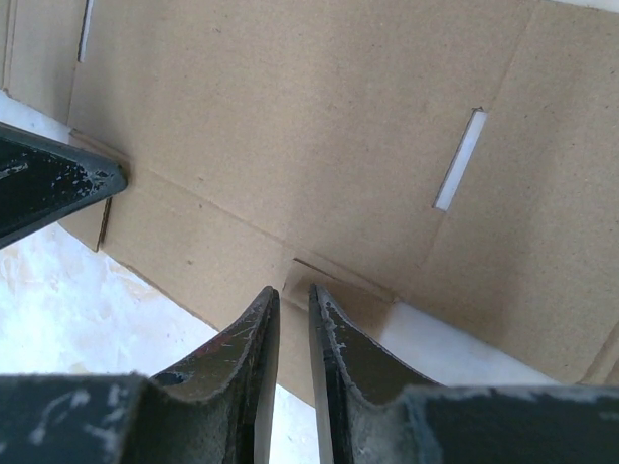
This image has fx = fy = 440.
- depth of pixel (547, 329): 11.9 cm
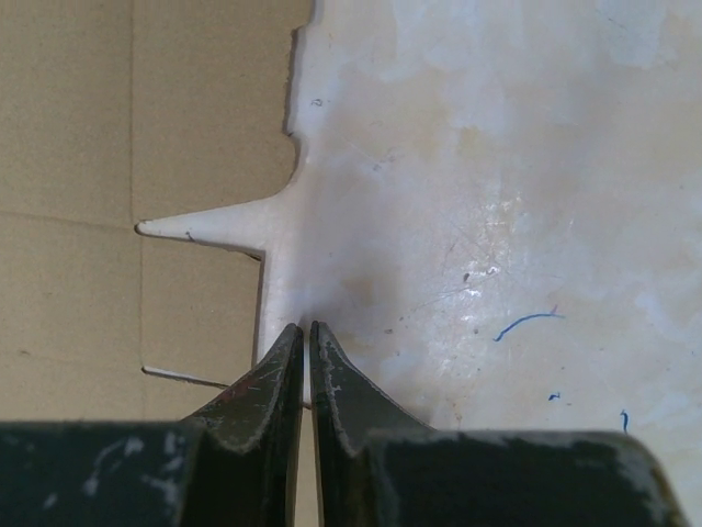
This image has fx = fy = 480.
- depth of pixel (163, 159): 13.6 cm
